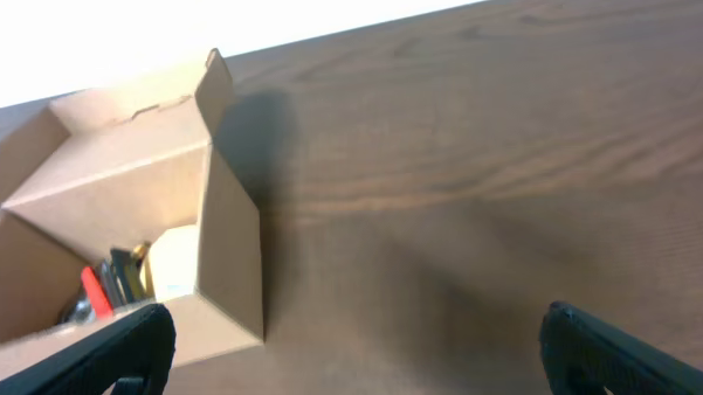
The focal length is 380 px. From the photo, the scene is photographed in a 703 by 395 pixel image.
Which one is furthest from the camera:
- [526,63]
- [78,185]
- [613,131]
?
[526,63]

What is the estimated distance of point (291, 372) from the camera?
0.277 metres

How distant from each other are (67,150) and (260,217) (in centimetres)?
19.9

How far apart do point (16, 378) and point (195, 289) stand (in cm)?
16.6

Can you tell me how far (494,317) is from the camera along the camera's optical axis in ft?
0.883

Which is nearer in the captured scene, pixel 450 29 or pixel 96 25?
pixel 450 29

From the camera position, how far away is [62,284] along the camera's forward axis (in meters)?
0.359

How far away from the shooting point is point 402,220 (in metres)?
0.336

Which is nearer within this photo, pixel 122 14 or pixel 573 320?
pixel 573 320

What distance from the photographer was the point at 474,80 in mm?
425

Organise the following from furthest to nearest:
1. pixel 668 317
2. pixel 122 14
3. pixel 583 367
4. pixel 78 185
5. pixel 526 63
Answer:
pixel 122 14, pixel 526 63, pixel 78 185, pixel 668 317, pixel 583 367

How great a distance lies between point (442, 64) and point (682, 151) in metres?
0.250

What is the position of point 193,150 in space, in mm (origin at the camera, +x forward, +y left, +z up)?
(294, 122, 37)

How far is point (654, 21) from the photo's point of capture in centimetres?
41.7

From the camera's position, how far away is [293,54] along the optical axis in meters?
0.543

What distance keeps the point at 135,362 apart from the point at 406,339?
0.726ft

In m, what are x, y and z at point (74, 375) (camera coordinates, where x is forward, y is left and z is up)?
(0.065, 0.047, -0.031)

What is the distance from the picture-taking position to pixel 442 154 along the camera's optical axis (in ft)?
1.216

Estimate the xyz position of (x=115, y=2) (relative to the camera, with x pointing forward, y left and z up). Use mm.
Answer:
(543, 341, 282)

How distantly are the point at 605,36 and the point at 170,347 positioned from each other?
1.684ft

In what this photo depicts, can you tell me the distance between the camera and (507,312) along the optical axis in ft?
0.883

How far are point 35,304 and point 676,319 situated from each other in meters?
0.495

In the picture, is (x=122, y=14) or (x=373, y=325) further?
(x=122, y=14)
